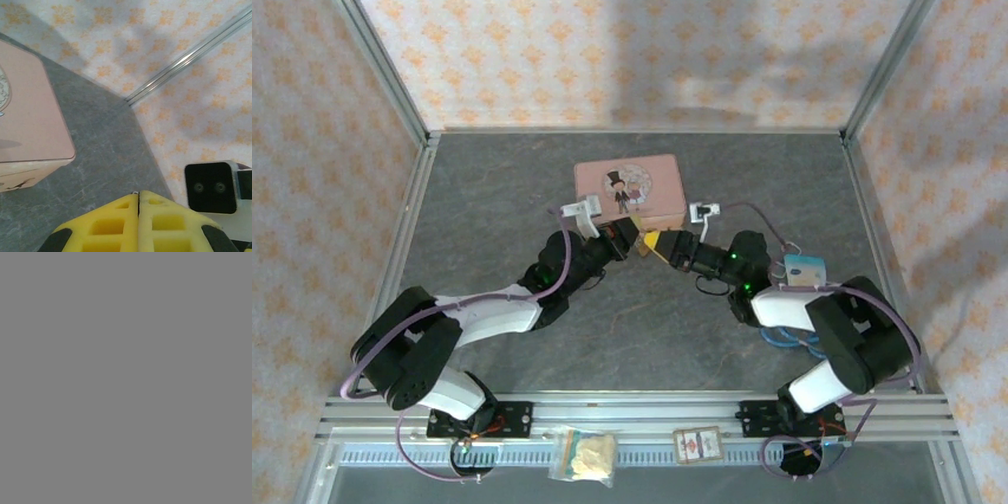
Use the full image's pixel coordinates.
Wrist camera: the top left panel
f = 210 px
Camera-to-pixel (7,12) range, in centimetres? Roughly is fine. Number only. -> 44
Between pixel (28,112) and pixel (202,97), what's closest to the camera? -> pixel (28,112)
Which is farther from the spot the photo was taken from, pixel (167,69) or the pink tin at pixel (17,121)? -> pixel (167,69)
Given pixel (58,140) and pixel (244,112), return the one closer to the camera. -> pixel (58,140)
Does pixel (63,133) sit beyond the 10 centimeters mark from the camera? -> Yes
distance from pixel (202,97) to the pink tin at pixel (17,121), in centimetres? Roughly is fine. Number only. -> 62
